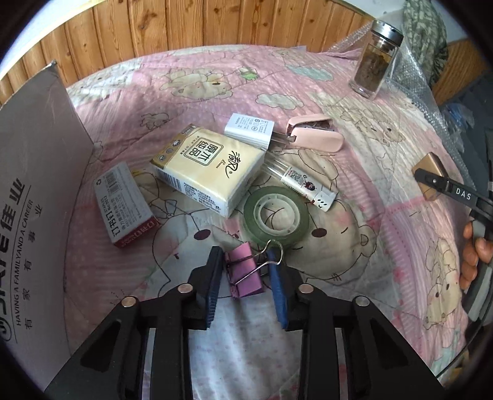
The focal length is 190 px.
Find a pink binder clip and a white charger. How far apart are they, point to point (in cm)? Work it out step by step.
Pink binder clip: at (245, 272), depth ≈ 11.0 cm
White charger: at (250, 127), depth ≈ 15.9 cm
Difference across the image ≈ 11.0 cm
Depth difference = 15.9 - 11.0 = 4.9 cm
Distance = sqrt(difference across the image^2 + depth difference^2) = sqrt(11.0^2 + 4.9^2) = 12.0 cm
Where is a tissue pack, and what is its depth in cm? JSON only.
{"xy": [209, 172], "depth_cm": 12.5}
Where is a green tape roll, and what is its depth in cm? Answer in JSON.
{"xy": [276, 215], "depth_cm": 13.8}
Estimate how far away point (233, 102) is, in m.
0.209
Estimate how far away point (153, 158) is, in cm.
13.0
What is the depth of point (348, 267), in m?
0.123
